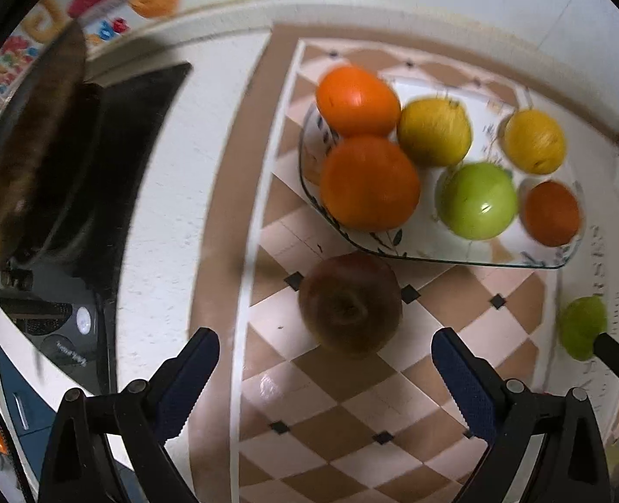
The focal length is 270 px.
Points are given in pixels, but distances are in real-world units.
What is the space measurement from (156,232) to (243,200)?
88 mm

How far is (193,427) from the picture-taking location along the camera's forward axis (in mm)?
178

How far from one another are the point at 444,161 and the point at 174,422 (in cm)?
20.3

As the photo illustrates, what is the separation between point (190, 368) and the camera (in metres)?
0.08

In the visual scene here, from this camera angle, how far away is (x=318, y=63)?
0.22 meters

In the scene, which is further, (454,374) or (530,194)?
(530,194)

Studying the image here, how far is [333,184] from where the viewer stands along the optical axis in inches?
5.72

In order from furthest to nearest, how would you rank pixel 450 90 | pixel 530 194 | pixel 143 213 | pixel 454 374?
1. pixel 143 213
2. pixel 450 90
3. pixel 530 194
4. pixel 454 374

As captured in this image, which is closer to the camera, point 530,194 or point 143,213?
point 530,194

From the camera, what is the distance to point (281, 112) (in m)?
0.22

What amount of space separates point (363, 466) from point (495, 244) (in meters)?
0.21

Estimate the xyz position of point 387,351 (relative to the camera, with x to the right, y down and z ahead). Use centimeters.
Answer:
(5.6, 7.3, 17.7)

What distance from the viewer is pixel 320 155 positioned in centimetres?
18.5

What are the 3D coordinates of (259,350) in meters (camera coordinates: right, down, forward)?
(-0.038, 0.073, 0.185)

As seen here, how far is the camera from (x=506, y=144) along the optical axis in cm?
17.0

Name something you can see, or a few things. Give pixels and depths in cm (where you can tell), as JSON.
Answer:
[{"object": "green apple", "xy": [478, 201], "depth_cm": 13.7}, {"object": "darker orange fruit", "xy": [552, 214]}]

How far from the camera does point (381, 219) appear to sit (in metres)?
0.15

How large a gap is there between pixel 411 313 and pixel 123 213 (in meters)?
0.27
